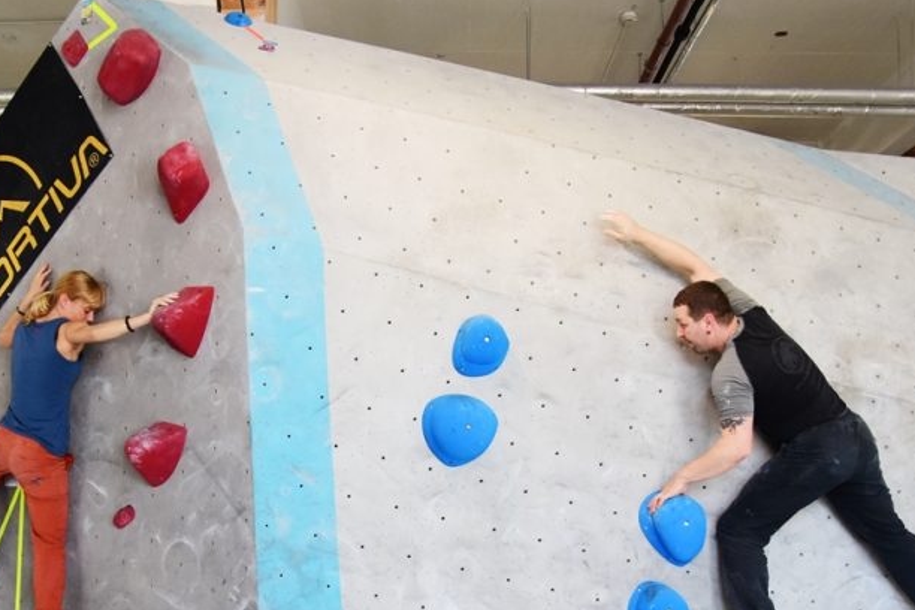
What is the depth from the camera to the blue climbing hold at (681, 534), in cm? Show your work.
Opposite edges: (679, 495), (678, 566)
Actual size parallel to the image plane: about 24.1 cm
Apparent size = sqrt((679 - 678)^2 + (566 - 495)^2) = 71 px
Focal length: about 940 px
Distance = focal length * actual size / apparent size = 940 * 24.1 / 71 = 319.1 cm
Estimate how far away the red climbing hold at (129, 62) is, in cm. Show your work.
Opposite edges: (148, 33), (111, 102)
Actual size parallel to the image plane: about 27.2 cm
Apparent size = sqrt((148 - 111)^2 + (102 - 33)^2) = 78 px
Distance = focal length * actual size / apparent size = 940 * 27.2 / 78 = 327.8 cm
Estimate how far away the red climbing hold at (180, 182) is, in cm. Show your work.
Opposite edges: (168, 147), (195, 209)
Actual size parallel to the image plane: about 22.4 cm
Apparent size = sqrt((195 - 168)^2 + (209 - 147)^2) = 68 px
Distance = focal length * actual size / apparent size = 940 * 22.4 / 68 = 309.6 cm
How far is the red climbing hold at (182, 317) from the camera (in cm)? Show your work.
Opposite edges: (209, 286), (182, 355)
Actual size parallel to the image plane: about 24.2 cm
Apparent size = sqrt((209 - 182)^2 + (355 - 286)^2) = 74 px
Distance = focal length * actual size / apparent size = 940 * 24.2 / 74 = 307.4 cm
